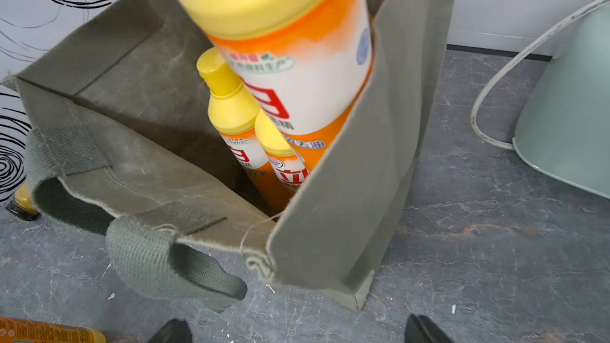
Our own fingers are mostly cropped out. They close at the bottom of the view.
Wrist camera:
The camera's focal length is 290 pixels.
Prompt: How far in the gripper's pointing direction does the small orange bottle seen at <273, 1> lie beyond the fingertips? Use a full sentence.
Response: In the pointing direction, the distance still to close between the jaws and the small orange bottle seen at <273, 1> is 2.6 cm.

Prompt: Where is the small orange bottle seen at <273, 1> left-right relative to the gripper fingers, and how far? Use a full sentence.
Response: Seen from the wrist camera, the small orange bottle seen at <273, 1> is offset from the fingertips by 0.7 cm left.

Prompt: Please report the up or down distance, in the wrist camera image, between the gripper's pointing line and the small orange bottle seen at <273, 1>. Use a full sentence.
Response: From the hand camera's perspective, the small orange bottle seen at <273, 1> is offset from the gripper centerline by 9.1 cm up.

